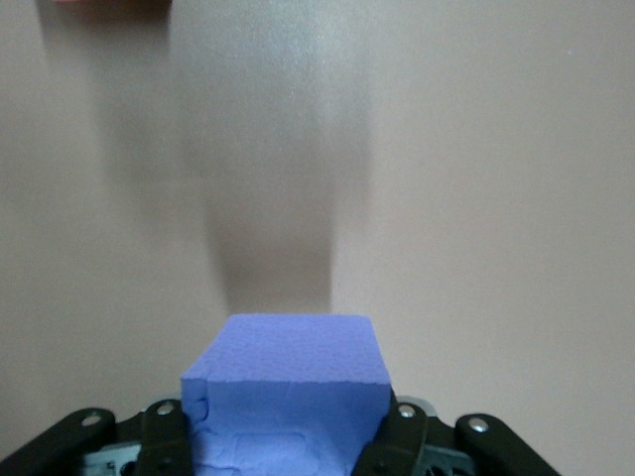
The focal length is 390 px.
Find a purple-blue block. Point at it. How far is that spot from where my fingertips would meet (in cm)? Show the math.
Where the fingertips would meet: at (296, 387), depth ≈ 16.4 cm
Purple-blue block: at (285, 396), depth ≈ 10.7 cm
Forward = object depth − fingertip depth = 10.7 − 16.4 = -5.7 cm
Right of the fingertips ≈ 0.0 cm
Down from the fingertips ≈ -1.9 cm
Total distance = √(forward² + right² + down²) = √((-5.7)² + 0.0² + (-1.9)²) = 6.0 cm
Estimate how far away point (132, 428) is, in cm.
11.1
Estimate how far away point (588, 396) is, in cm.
26.3
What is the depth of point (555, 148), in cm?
22.9
